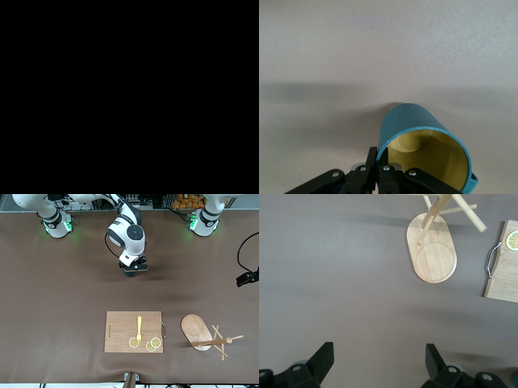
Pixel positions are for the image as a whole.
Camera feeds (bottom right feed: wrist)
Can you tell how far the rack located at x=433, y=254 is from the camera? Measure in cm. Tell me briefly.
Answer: Roughly 49.7cm from the viewpoint.
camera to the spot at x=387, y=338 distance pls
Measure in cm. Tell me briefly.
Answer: 56.3cm from the camera.
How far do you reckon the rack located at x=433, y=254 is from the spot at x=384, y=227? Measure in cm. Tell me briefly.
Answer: Somewhere around 17.6cm.
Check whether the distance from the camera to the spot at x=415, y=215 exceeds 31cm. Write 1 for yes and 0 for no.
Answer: 1
